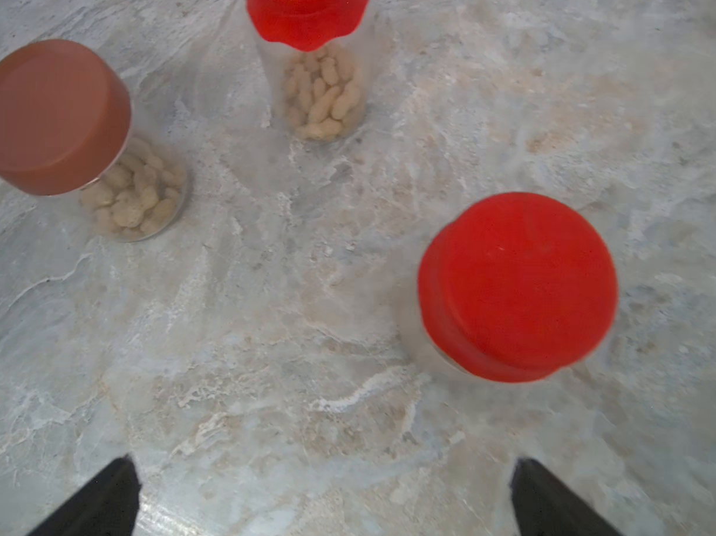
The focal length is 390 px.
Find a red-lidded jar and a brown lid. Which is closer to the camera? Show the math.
Red-lidded jar: pixel (508, 299), depth: about 14.5 cm
Brown lid: pixel (51, 109), depth: about 21.6 cm
Compare the depths: 14.5 < 21.6
Answer: red-lidded jar
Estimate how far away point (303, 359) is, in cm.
27.3
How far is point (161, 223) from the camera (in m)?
0.29
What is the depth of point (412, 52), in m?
0.34
